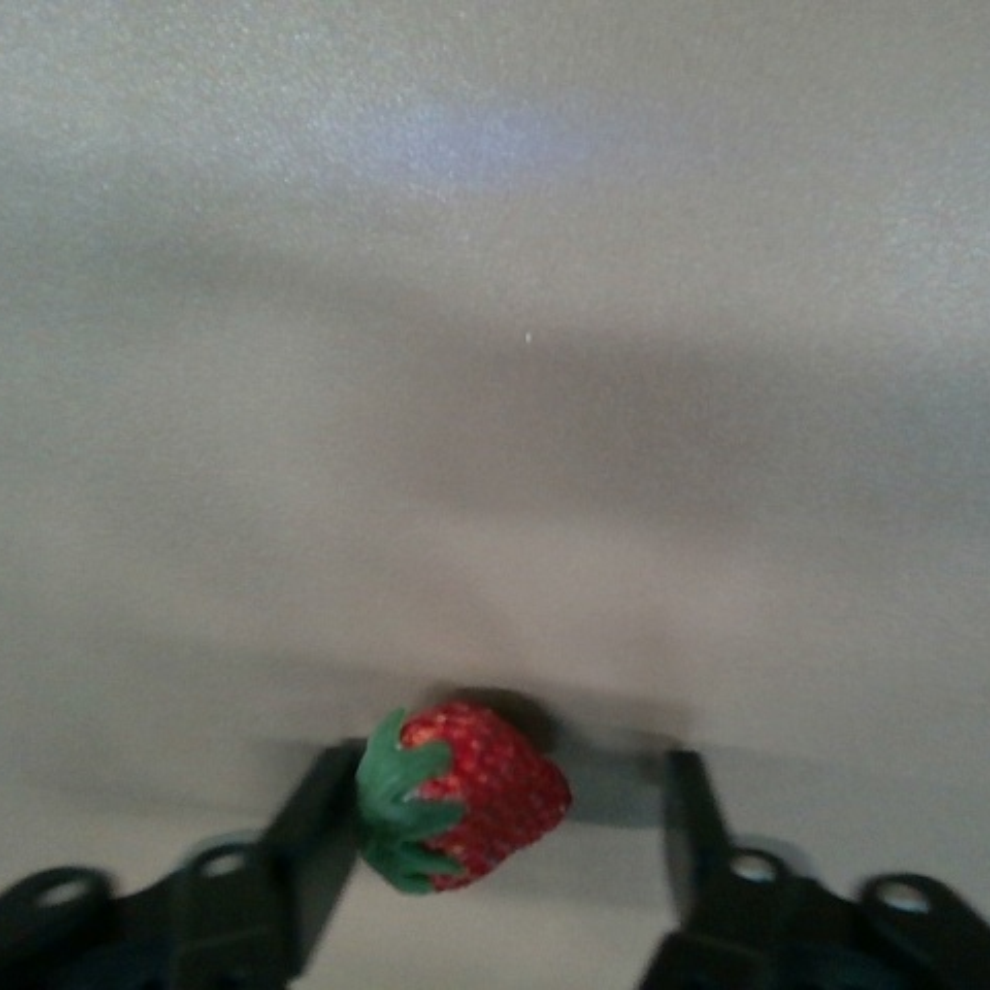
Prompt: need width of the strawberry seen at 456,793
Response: 3.1 centimetres

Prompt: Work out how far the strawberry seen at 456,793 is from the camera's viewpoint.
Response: 12.7 centimetres

